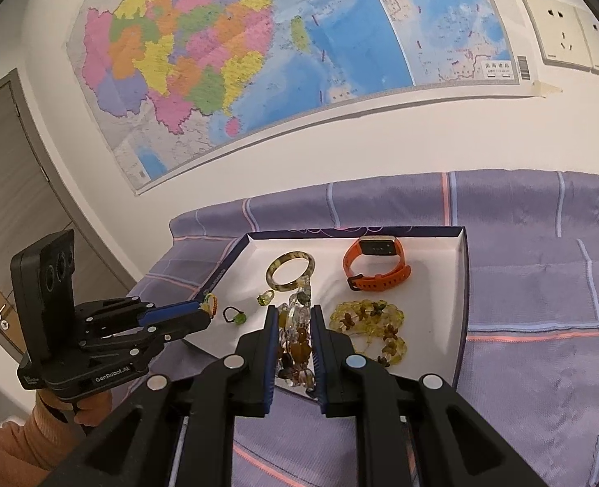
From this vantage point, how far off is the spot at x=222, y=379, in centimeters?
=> 6.7 cm
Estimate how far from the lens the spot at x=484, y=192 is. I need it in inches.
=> 9.5 in
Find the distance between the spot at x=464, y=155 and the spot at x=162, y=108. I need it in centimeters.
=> 52.2 cm
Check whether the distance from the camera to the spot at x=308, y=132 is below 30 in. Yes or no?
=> yes
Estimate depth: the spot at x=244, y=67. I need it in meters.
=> 0.286 m
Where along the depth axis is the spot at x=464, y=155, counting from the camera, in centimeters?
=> 25.0 cm
